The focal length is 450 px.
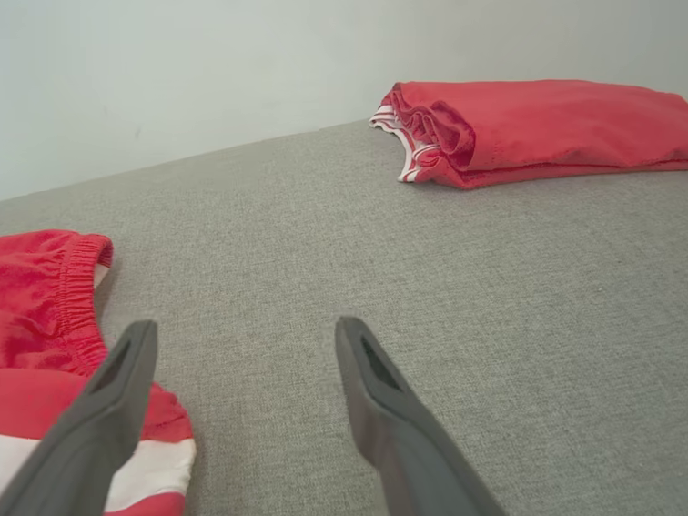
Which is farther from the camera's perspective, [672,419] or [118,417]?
[672,419]

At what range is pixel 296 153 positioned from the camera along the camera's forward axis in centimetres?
40.7

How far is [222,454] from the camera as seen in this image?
0.17 meters

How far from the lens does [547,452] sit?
6.77 inches

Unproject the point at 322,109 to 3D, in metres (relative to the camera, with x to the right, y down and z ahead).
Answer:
(-0.031, -0.200, 0.619)

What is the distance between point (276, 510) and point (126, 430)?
0.10 m

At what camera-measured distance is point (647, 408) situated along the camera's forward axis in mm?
184

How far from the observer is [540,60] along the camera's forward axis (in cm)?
64.9

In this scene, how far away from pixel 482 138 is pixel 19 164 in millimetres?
598

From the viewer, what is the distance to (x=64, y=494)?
57 millimetres

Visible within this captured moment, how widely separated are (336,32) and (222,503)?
56.0 centimetres

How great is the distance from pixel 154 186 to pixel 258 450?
0.28 m

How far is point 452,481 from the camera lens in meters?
0.07

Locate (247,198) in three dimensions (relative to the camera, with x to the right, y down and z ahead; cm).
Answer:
(-7.2, -4.5, 33.2)

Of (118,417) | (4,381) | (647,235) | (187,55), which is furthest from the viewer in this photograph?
(187,55)

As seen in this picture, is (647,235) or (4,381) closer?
(4,381)

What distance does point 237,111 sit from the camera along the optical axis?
0.59 meters

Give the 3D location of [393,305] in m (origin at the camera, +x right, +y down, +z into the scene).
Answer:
(0.024, 0.024, 0.232)

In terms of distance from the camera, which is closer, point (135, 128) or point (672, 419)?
point (672, 419)

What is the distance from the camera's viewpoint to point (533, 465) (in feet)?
0.55

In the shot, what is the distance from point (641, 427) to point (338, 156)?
0.28 meters

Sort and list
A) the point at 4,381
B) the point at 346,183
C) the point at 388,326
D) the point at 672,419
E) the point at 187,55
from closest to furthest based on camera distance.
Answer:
the point at 4,381 → the point at 672,419 → the point at 388,326 → the point at 346,183 → the point at 187,55

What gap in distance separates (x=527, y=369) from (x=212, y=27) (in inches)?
20.74
